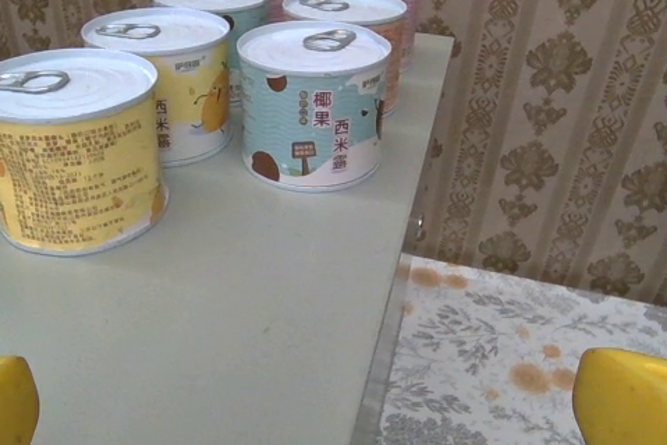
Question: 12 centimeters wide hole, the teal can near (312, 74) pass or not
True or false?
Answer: True

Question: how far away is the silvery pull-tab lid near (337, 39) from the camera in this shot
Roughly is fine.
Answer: 28 centimeters

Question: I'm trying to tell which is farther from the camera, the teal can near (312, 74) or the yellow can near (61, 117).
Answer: The teal can

